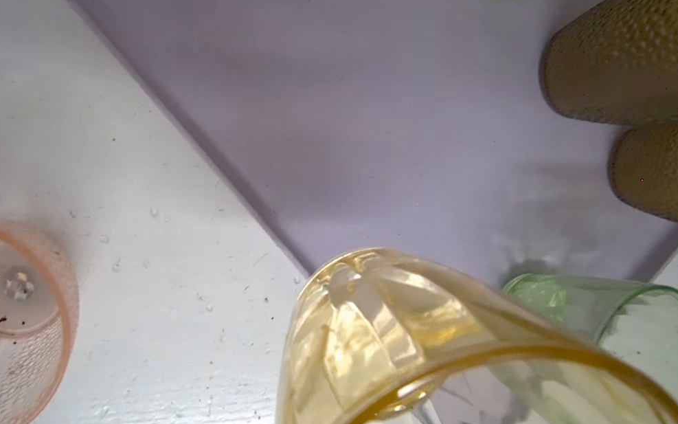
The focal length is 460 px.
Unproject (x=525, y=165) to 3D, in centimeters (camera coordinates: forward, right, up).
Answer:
(30.3, 11.1, 2.5)

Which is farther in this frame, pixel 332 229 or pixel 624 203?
pixel 624 203

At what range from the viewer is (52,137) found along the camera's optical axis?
20.6cm

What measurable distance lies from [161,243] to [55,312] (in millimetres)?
58

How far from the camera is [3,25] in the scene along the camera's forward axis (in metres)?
0.20

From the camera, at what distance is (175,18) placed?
8.69 inches

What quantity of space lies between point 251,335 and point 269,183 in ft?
0.26

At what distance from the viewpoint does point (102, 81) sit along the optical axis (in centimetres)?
21.2

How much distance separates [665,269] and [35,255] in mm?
393

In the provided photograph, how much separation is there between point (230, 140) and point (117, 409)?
144mm

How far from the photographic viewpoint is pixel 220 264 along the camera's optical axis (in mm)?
239

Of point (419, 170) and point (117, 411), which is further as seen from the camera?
point (419, 170)

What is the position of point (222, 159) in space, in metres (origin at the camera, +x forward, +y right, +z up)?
(0.234, -0.061, 0.025)

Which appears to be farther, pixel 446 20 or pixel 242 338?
pixel 446 20

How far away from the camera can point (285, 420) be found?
0.10 metres

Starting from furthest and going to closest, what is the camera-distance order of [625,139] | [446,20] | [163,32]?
[625,139] > [446,20] > [163,32]

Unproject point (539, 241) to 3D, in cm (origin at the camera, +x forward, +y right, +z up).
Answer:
(31.2, 12.4, -1.8)

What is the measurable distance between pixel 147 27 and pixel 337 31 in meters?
0.10

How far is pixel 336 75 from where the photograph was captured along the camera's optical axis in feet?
0.83

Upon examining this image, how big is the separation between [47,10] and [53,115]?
44 mm

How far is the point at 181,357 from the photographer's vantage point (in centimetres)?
23.5

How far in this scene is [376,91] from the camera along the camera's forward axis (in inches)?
10.35

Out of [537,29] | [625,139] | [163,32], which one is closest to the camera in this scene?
[163,32]
